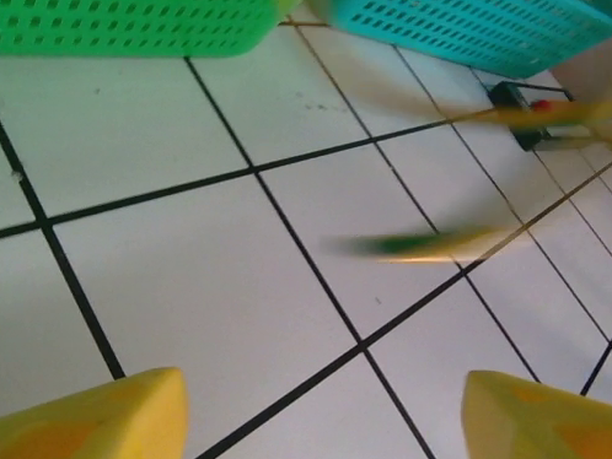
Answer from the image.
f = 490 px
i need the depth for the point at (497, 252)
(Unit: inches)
12.7 in from the camera.

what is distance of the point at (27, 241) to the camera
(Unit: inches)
The point at (27, 241) sits about 6.7 in away.

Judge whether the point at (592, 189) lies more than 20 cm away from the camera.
Yes

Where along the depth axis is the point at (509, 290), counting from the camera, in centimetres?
Somewhere near 30.7 cm.

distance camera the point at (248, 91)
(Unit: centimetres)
It's about 27.0 cm away.

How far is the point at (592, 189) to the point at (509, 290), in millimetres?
They're about 231 mm apart.

